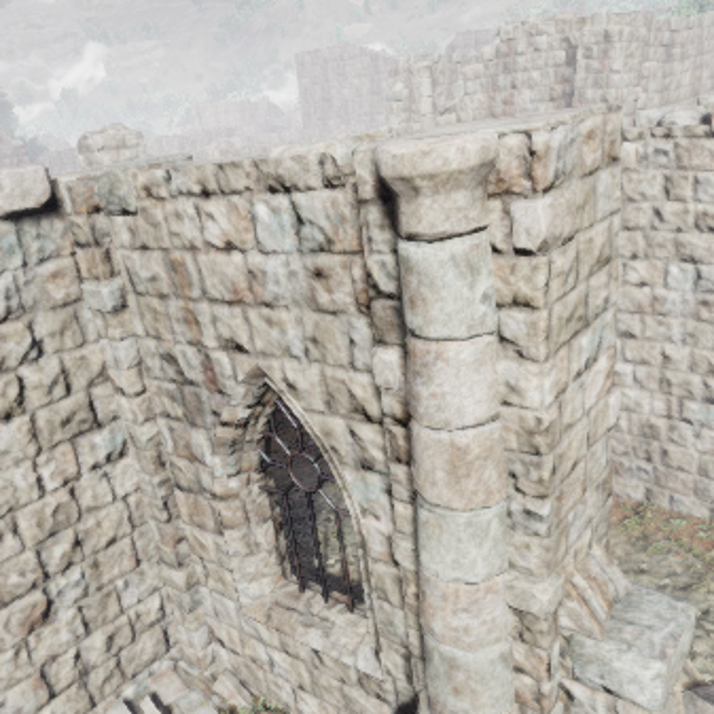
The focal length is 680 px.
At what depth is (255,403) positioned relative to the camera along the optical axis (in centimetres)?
668

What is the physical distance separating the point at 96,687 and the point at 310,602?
2.87m

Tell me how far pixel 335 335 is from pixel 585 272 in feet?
6.41

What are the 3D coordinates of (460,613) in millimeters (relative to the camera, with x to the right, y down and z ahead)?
(758, 1914, 4979)

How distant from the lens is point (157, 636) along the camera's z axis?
843 cm

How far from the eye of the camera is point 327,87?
192 ft

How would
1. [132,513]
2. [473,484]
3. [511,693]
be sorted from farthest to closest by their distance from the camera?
[132,513] > [511,693] > [473,484]

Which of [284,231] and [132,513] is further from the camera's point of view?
[132,513]

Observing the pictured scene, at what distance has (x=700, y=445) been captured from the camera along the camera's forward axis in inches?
422

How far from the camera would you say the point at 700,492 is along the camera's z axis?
35.9 ft

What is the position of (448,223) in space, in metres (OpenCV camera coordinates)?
(0.51, -0.76, 4.01)

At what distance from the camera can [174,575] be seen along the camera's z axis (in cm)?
814

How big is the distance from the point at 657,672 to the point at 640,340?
692 centimetres

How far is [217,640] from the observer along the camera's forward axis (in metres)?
8.62

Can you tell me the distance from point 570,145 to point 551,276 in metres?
0.75

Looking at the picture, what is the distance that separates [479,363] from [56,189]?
483 centimetres

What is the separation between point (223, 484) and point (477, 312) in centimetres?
418

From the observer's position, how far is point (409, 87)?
2802 centimetres

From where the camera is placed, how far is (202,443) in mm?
7238

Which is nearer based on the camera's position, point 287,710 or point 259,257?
point 259,257

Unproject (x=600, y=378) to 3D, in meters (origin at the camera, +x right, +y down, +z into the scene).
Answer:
(1.77, 0.17, 5.08)

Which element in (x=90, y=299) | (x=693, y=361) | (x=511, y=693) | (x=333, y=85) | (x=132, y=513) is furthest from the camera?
(x=333, y=85)

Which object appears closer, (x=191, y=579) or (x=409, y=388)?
(x=409, y=388)
